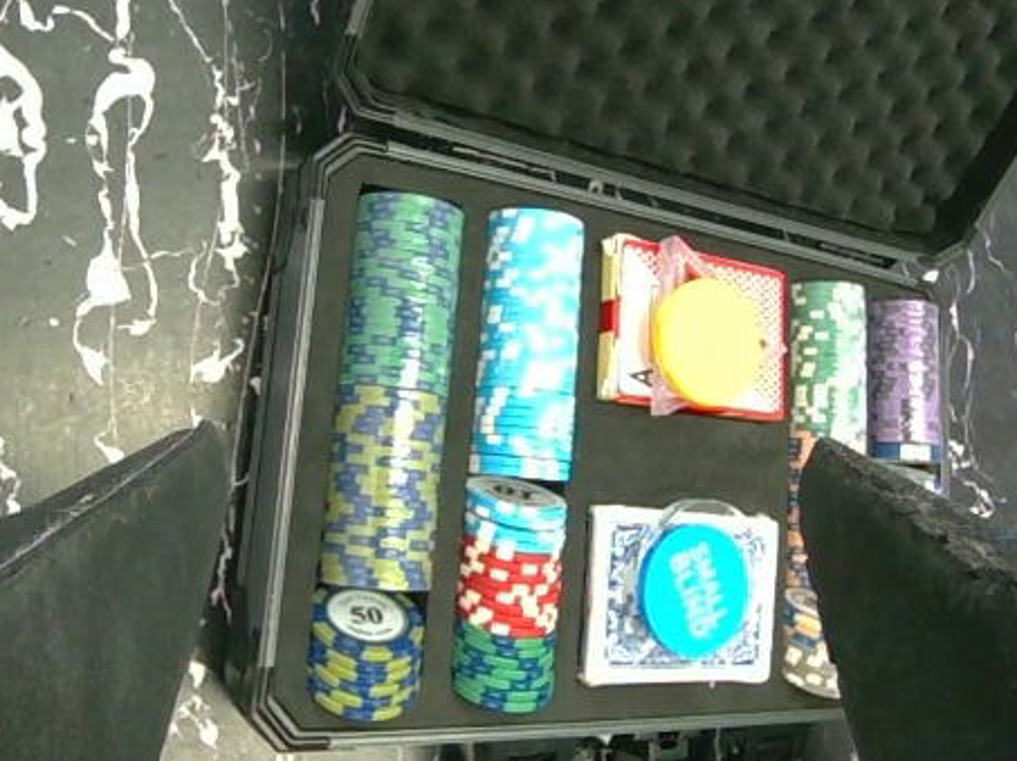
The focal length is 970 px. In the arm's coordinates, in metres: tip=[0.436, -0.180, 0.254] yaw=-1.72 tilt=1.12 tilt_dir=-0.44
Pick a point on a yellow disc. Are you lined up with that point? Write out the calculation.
Yellow disc: at (706, 315)
Where the gripper would land if it went straight down: (180, 472)
Gap right in the image ≈ 0.179 m
Gap up in the image ≈ 0.062 m
Image right, in the arm's axes = (cos(yaw), sin(yaw)) = (cos(-1.72), sin(-1.72)) = (-0.149, -0.989)
Image up, in the arm's axes = (-sin(yaw), cos(yaw)) = (0.989, -0.149)
Move = gap right × image right + gap up × image up = 0.179 × (-0.149, -0.989) + 0.062 × (0.989, -0.149) = (0.035, -0.186) m
New position = tip + move = (0.436, -0.180) + (0.035, -0.186) = (0.471, -0.366) m
Distance to move = √(0.035² + (-0.186)²) = 0.189 m
Lined up (within 0.02 m)? 0.189 ≥ 0.02, so no
